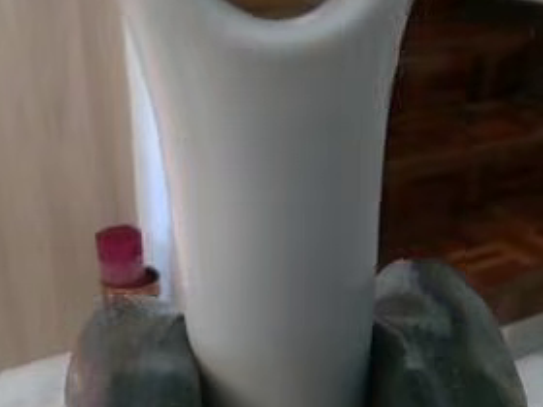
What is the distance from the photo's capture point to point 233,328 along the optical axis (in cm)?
7.7

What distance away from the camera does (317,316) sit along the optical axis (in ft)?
0.255

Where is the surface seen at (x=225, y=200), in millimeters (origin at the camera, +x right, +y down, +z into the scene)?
(-4, 0, 73)

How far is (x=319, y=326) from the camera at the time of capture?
3.08 inches

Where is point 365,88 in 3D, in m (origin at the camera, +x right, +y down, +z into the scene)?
(0.008, -0.010, 0.071)

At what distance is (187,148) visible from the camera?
72 millimetres

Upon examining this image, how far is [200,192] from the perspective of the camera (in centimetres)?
7.4

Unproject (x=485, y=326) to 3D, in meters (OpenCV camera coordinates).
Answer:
(0.025, 0.015, 0.093)

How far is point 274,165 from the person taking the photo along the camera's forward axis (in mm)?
71

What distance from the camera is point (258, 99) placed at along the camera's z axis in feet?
0.222

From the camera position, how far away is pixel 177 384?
0.241ft

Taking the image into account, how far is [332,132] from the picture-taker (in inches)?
2.79

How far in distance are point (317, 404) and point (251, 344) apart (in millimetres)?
11
